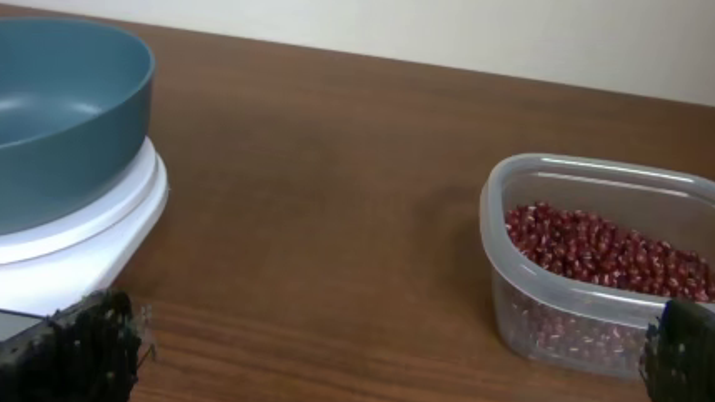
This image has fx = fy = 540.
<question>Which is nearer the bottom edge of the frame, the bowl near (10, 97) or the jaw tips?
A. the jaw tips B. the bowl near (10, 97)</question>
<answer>A</answer>
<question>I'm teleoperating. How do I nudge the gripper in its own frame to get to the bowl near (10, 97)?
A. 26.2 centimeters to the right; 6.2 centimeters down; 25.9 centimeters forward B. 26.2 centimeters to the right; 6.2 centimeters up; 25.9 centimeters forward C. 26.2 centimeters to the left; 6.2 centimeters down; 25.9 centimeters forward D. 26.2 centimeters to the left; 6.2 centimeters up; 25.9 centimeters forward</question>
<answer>C</answer>
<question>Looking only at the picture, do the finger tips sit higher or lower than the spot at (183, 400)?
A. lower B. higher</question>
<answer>B</answer>
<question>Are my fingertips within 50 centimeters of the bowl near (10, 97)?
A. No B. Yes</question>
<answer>B</answer>
